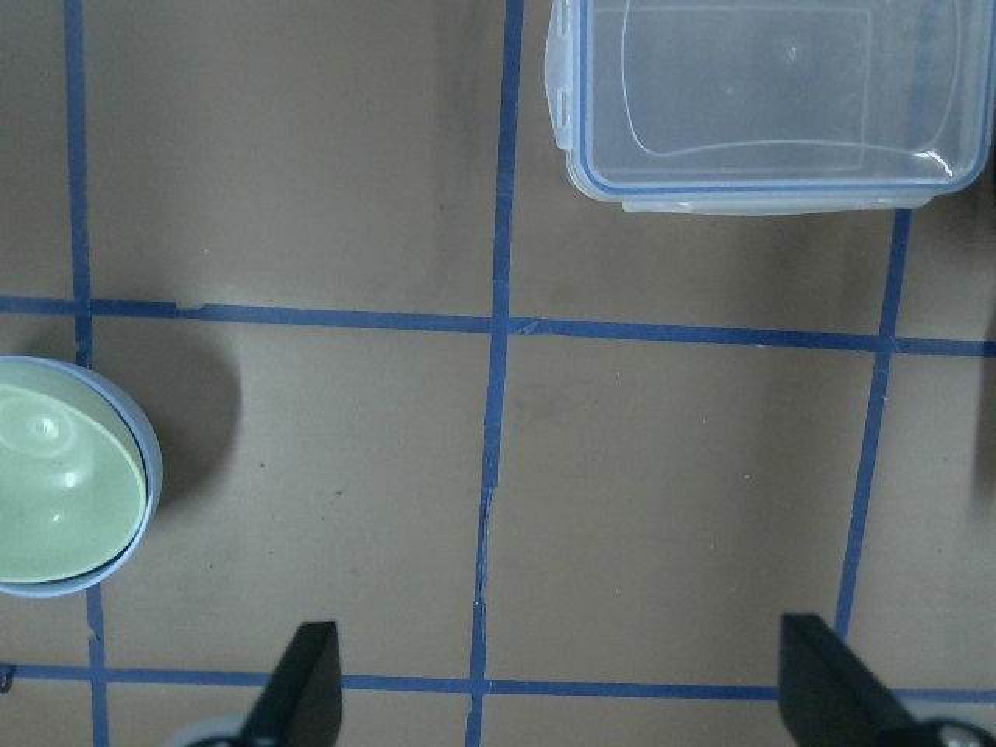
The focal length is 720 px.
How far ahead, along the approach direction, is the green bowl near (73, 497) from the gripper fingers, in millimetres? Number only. 262
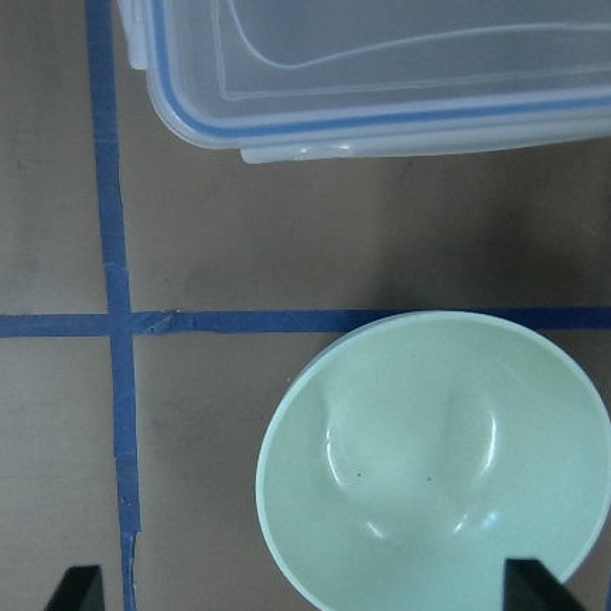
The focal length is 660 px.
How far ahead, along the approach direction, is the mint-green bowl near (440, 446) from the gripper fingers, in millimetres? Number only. 139
